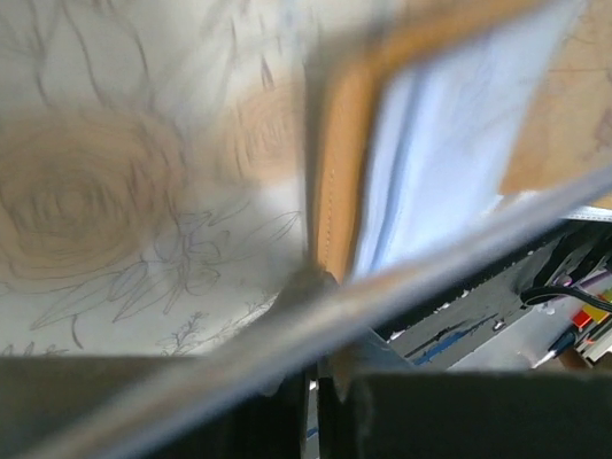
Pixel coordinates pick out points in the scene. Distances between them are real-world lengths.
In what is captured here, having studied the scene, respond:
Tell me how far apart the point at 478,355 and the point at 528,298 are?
0.298ft

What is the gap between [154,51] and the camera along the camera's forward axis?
0.247ft

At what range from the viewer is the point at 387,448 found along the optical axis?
0.101ft

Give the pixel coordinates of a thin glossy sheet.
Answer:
(518, 208)

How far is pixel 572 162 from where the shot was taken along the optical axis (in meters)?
0.160

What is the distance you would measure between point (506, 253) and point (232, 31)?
22.0 cm

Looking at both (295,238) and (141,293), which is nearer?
(141,293)

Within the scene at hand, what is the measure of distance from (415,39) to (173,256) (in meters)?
0.071

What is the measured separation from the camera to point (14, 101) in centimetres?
6.9

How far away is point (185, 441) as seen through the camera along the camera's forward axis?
3.2 cm

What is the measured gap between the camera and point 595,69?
14.8 centimetres

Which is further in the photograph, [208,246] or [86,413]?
[208,246]

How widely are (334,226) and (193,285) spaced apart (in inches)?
1.62

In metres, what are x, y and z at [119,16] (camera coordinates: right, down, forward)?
(-0.026, -0.030, 0.069)

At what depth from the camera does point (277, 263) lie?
0.450 ft

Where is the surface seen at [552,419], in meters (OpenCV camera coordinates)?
(0.016, 0.012, 0.031)

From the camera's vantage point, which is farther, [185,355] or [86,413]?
[185,355]

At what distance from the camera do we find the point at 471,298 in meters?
0.277
